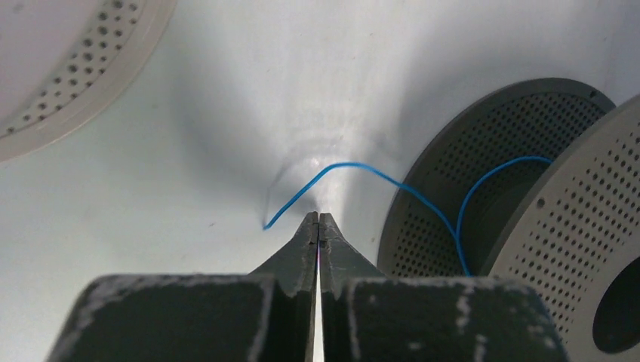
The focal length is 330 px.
Prompt: How far away does point 394,227 sit from the point where this was shot in inches? Use a full sentence.
Response: The camera sees point 394,227 at a depth of 7 in.

Prompt: Point 610,73 vs point 309,144: how much deeper into the scene is the first in inches? Use a full sentence.
Response: Seen from the camera, point 610,73 lies further off than point 309,144 by about 2 in.

Prompt: What's the range from the camera to point 585,317 in inches? Use a full sentence.
Response: The depth of point 585,317 is 5 in.

Prompt: How far is point 383,142 from where the picture was taken in inches? Use a full sentence.
Response: The z-distance from the camera to point 383,142 is 6 in.

Prompt: Give the 3D distance separating point 610,73 and point 383,142. (Unit: inches) Use a full sentence.
Response: In the real scene, point 610,73 and point 383,142 are separated by 6 in, point to point.

Prompt: How far back from the lens is point 485,150 in inches? Use a full sentence.
Response: Point 485,150 is at a depth of 7 in.

